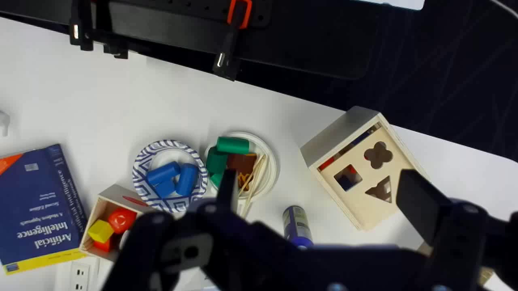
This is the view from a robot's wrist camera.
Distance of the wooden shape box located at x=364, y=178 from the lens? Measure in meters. Approx. 0.498 m
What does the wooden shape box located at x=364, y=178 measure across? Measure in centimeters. Approx. 14.3 cm
